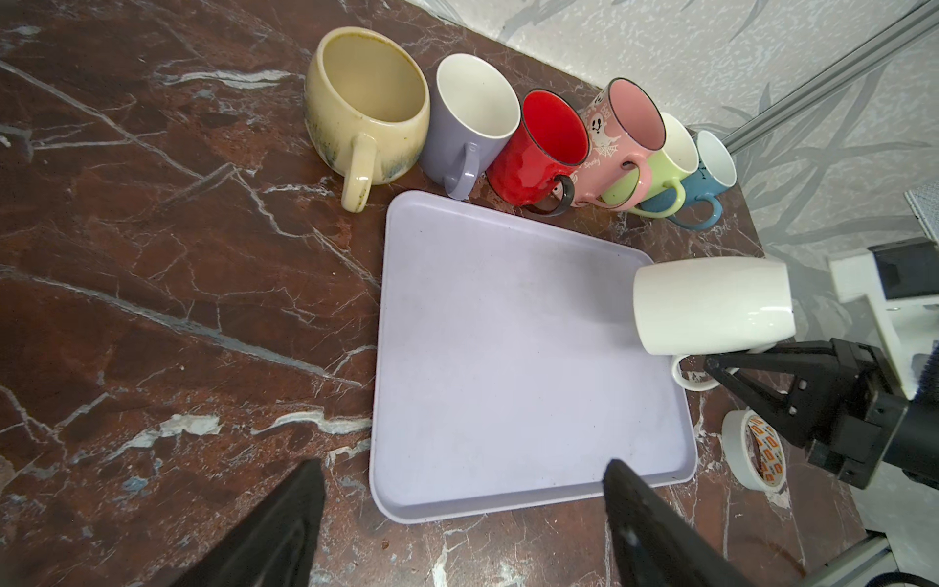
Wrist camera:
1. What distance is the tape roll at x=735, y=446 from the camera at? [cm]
42.2 cm.
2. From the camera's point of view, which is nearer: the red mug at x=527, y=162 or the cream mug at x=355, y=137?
The cream mug.
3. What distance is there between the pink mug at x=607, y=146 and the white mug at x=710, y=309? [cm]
18.5 cm.
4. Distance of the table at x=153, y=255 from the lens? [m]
0.235 m.
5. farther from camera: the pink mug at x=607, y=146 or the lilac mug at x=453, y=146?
The pink mug.
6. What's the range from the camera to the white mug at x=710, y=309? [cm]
27.8 cm.
